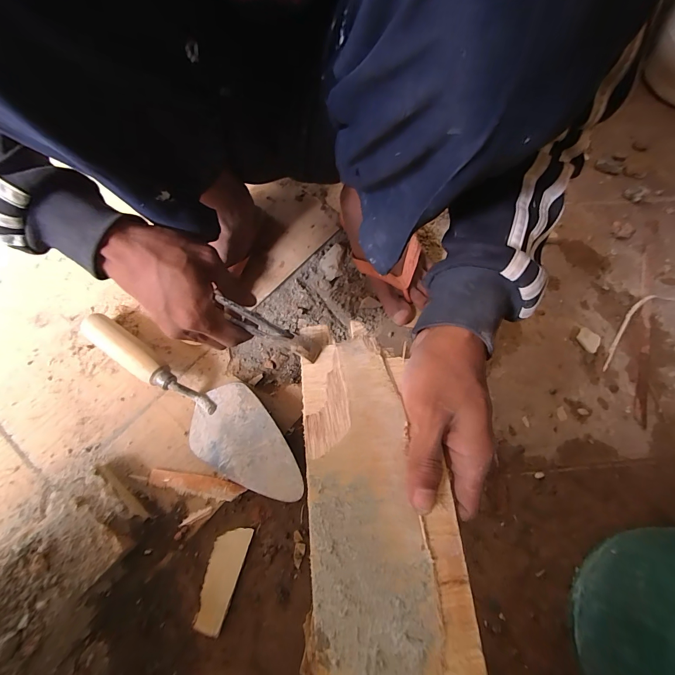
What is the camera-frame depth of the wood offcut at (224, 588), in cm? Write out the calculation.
Edges: (239, 528), (203, 635)
Real span across the line of sight ≈ 11.5 cm
Span in pixels = √((239 − 203)² + (635 − 528)²) = 113 px
Focal length ≈ 340 px
Depth = focal length × real span ÷ span in pixels = 340 × 11.5 ÷ 113 = 34.6 cm
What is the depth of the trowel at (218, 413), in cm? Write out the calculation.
Edges: (109, 317), (282, 501)
Real span across the line of sight ≈ 29.0 cm
Span in pixels = √((282 − 109)² + (501 − 317)²) = 253 px
Depth = focal length × real span ÷ span in pixels = 340 × 29.0 ÷ 253 = 39.0 cm
